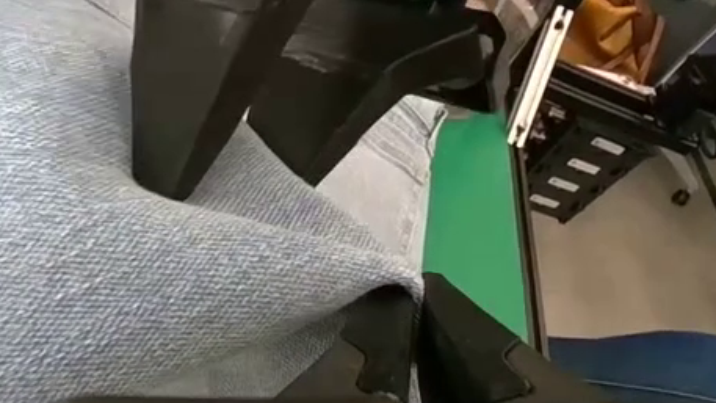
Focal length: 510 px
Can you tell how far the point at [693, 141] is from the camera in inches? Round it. about 26 inches
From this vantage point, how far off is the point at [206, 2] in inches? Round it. about 3 inches
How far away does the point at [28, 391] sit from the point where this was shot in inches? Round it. about 3 inches
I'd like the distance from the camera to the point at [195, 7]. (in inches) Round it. about 3 inches
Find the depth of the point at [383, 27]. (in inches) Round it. about 5 inches
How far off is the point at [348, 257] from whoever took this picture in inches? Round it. about 4 inches
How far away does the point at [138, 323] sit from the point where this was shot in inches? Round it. about 3 inches
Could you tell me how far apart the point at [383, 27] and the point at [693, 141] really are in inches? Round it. about 27 inches
